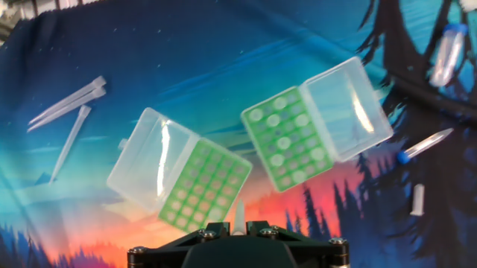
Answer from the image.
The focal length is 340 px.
Which half of the photo should I crop off to keep the lid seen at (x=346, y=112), right or left? Answer: Left.
Suppose a camera move to centre the lid is too small. Which side of centre will the lid still be on, right or left? Answer: Right.
